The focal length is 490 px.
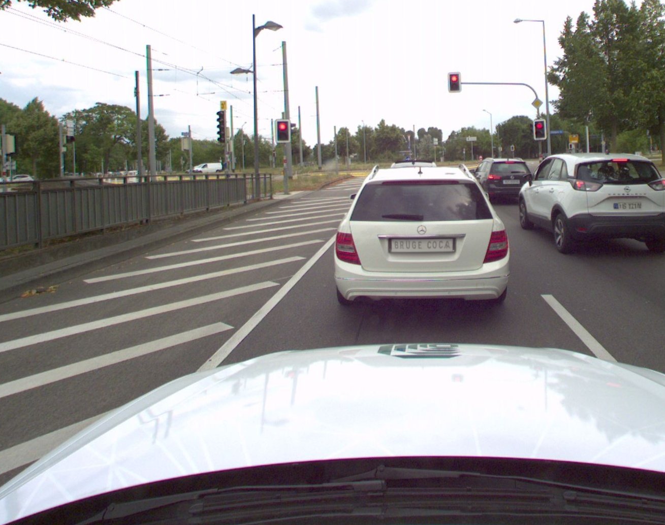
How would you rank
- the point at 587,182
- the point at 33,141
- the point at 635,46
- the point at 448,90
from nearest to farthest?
the point at 587,182
the point at 448,90
the point at 635,46
the point at 33,141

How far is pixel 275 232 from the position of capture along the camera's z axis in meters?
10.7

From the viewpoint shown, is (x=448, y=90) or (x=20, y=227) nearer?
(x=20, y=227)

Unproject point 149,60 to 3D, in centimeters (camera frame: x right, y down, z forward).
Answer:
(-1108, -1219, 3038)

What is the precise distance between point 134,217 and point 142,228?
33 centimetres

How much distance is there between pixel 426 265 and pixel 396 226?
1.39 feet

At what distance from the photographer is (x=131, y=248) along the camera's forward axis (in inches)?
344

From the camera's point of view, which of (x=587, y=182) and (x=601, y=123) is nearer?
(x=587, y=182)

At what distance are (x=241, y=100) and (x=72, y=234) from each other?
562 inches

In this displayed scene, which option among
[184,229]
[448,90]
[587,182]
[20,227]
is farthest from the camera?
[448,90]

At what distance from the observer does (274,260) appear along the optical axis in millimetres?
7805

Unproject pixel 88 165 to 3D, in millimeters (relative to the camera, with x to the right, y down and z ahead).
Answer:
(-38478, -15932, 85118)

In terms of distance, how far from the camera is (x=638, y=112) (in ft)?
83.9

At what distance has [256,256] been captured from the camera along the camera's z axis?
27.2 ft

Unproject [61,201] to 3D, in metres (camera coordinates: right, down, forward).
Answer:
(-4.00, -0.98, 8.16)

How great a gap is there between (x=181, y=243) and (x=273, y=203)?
6.64 metres

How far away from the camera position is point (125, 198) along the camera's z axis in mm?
9697

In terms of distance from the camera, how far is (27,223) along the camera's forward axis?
7503mm

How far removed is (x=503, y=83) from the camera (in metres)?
21.9

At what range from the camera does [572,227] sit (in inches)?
275

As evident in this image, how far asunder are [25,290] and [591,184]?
745cm

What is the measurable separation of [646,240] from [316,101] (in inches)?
1787

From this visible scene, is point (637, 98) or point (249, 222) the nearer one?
point (249, 222)
